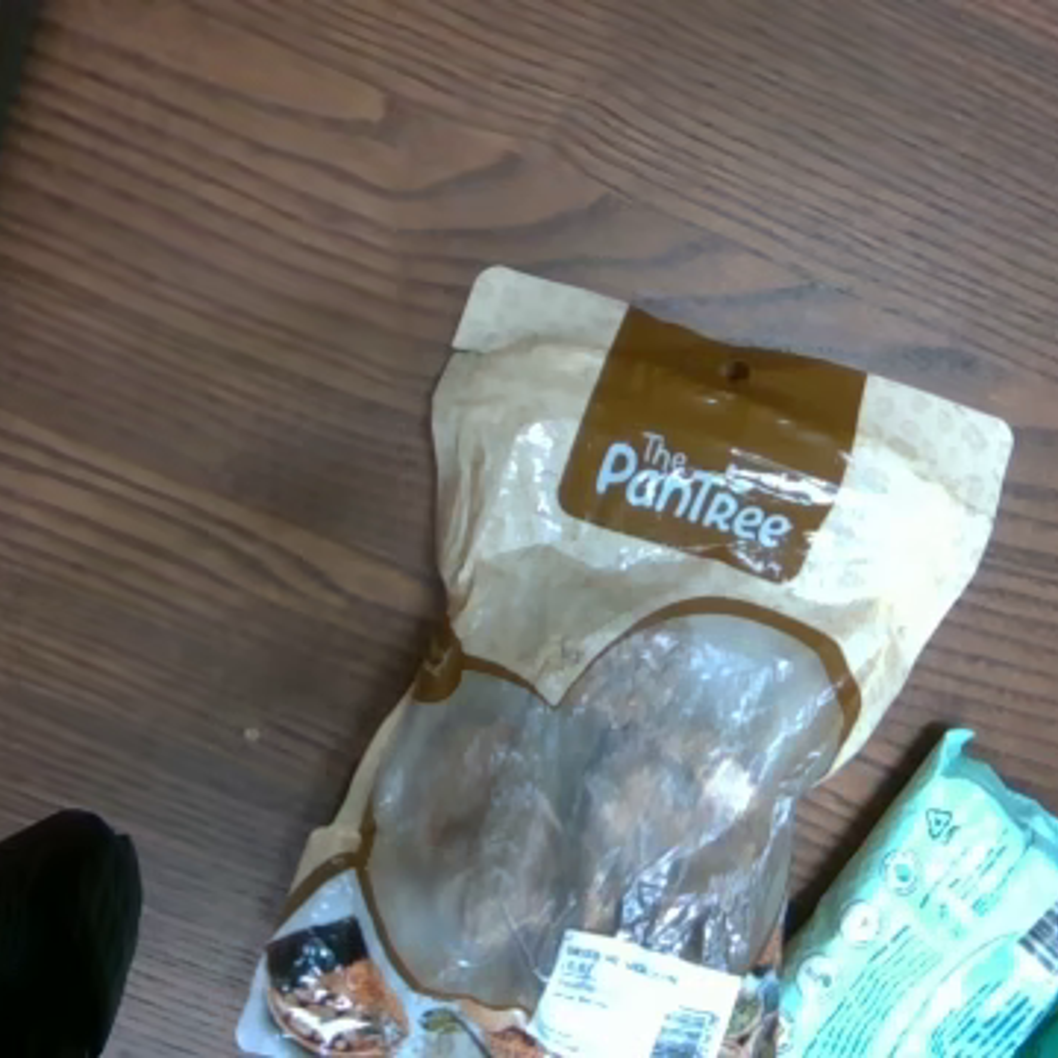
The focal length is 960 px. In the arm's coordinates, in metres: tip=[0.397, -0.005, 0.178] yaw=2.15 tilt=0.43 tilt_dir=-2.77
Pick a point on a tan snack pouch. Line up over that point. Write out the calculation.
Tan snack pouch: at (718, 501)
Where the gripper would land: (528, 643)
Gap right in the image ≈ 0.049 m
Gap up in the image ≈ 0.036 m
Image right, in the arm's axes = (cos(yaw), sin(yaw)) = (cos(2.15), sin(2.15)) = (-0.547, 0.837)
Image up, in the arm's axes = (-sin(yaw), cos(yaw)) = (-0.837, -0.547)
Move = gap right × image right + gap up × image up = 0.049 × (-0.547, 0.837) + 0.036 × (-0.837, -0.547) = (-0.057, 0.021) m
New position = tip + move = (0.397, -0.005) + (-0.057, 0.021) = (0.340, 0.016) m
Distance to move = √((-0.057)² + 0.021²) = 0.061 m
Lined up already (within 0.02 m)? 0.061 ≥ 0.02, so no
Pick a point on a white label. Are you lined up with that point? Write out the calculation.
White label: at (633, 1003)
Where the gripper would land: (528, 643)
Gap right in the image ≈ 0.027 m
Gap up in the image ≈ -0.095 m
Image right, in the arm's axes = (cos(yaw), sin(yaw)) = (cos(2.15), sin(2.15)) = (-0.547, 0.837)
Image up, in the arm's axes = (-sin(yaw), cos(yaw)) = (-0.837, -0.547)
Move = gap right × image right + gap up × image up = 0.027 × (-0.547, 0.837) + (-0.095) × (-0.837, -0.547) = (0.065, 0.075) m
New position = tip + move = (0.397, -0.005) + (0.065, 0.075) = (0.462, 0.070) m
Distance to move = √(0.065² + 0.075²) = 0.099 m
Lined up (within 0.02 m)? 0.099 ≥ 0.02, so no
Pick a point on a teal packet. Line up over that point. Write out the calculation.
Teal packet: at (927, 965)
Where the gripper would land: (528, 643)
Gap right in the image ≈ 0.114 m
Gap up in the image ≈ -0.095 m
Image right, in the arm's axes = (cos(yaw), sin(yaw)) = (cos(2.15), sin(2.15)) = (-0.547, 0.837)
Image up, in the arm's axes = (-sin(yaw), cos(yaw)) = (-0.837, -0.547)
Move = gap right × image right + gap up × image up = 0.114 × (-0.547, 0.837) + (-0.095) × (-0.837, -0.547) = (0.017, 0.147) m
New position = tip + move = (0.397, -0.005) + (0.017, 0.147) = (0.414, 0.142) m
Distance to move = √(0.017² + 0.147²) = 0.148 m
Lined up already (within 0.02 m)? 0.148 ≥ 0.02, so no
